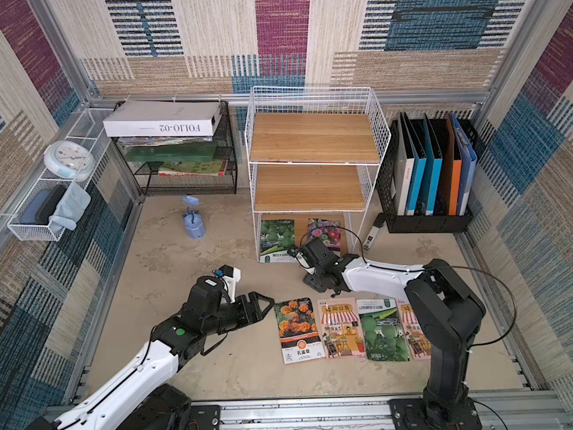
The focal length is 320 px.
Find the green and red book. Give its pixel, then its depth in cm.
(217, 169), 102.2 cm
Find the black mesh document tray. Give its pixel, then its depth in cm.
(149, 184), 114.3 cm
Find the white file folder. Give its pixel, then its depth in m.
(406, 161), 0.884 m
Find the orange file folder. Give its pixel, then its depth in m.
(454, 192), 0.988 m
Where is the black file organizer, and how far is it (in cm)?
(425, 168), 90.3 cm
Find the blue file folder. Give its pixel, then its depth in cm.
(467, 158), 88.1 cm
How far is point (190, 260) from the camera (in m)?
1.040
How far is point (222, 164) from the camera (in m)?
1.063
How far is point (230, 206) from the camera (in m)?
1.184
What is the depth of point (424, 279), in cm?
55.2
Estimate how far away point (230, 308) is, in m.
0.707
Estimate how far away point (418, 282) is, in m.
0.526
